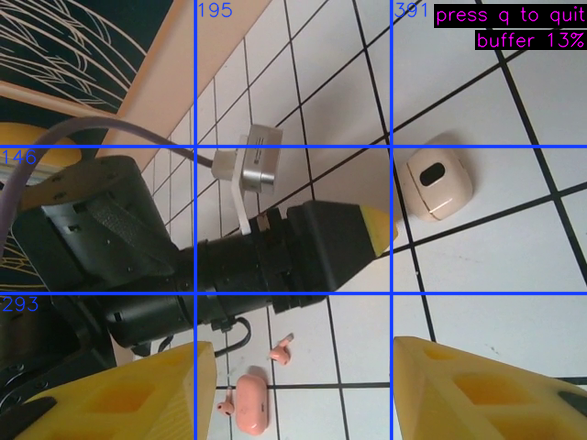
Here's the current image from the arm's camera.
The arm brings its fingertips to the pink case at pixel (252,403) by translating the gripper 4.6 centimeters left, 27.2 centimeters down and 19.1 centimeters forward.
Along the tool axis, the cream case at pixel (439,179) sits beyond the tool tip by 16.5 centimeters.
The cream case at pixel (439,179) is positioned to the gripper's right.
